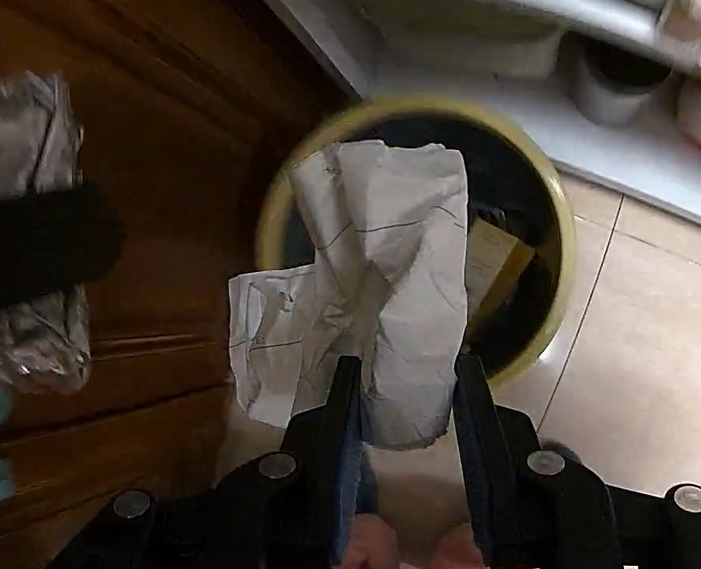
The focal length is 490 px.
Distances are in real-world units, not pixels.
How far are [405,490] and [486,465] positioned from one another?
1.833 ft

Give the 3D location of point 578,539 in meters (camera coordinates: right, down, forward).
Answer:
(0.030, 0.036, 0.055)

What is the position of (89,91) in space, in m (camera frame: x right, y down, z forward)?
(-0.189, -0.131, 0.289)

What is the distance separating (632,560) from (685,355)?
0.54 meters

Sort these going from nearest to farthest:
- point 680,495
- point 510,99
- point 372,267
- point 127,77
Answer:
point 680,495, point 372,267, point 127,77, point 510,99

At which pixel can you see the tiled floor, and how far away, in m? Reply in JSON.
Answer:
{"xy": [699, 370], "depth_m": 0.463}

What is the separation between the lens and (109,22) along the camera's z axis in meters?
0.27

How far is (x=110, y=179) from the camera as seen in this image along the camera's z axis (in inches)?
13.71

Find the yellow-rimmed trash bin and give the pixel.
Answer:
[566,229]

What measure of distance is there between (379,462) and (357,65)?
0.48m

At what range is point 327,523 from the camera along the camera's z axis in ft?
0.23

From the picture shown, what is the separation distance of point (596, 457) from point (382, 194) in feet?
1.79

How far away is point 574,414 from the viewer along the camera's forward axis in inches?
20.52

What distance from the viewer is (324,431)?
9.0cm

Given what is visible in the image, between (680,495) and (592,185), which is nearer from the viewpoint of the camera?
(680,495)

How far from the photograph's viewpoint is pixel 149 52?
0.32 metres

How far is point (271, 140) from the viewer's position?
1.728ft

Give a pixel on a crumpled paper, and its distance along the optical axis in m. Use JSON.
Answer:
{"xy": [377, 284], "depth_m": 0.112}

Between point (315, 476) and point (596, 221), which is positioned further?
point (596, 221)

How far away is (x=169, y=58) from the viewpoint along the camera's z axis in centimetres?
34.1
